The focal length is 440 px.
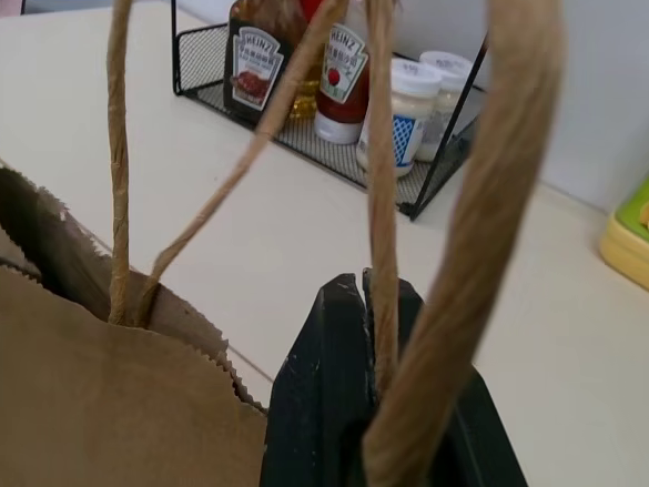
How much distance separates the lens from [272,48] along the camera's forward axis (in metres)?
0.420

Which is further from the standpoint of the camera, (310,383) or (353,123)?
(353,123)

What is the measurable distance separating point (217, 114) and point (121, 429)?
0.421m

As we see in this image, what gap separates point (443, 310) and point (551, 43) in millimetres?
43

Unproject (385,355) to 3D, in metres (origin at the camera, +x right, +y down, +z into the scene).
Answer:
(0.010, 0.018, 0.072)

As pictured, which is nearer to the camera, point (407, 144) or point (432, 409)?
point (432, 409)

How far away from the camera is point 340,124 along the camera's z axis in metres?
0.463

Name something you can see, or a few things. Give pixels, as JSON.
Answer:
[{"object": "cord handle", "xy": [381, 203]}]

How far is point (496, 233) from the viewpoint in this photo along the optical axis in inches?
2.61

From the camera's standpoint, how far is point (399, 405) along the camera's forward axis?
65 millimetres

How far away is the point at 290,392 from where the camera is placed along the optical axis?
2.58 inches

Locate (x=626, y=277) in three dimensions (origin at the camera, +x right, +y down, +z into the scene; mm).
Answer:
(285, 33, 420)

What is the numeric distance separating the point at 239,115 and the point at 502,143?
435mm

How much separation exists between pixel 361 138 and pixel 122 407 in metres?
0.373

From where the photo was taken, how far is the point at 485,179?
2.60 inches

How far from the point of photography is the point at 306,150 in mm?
461

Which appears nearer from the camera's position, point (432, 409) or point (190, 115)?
point (432, 409)

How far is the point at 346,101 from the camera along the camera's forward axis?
17.61 inches
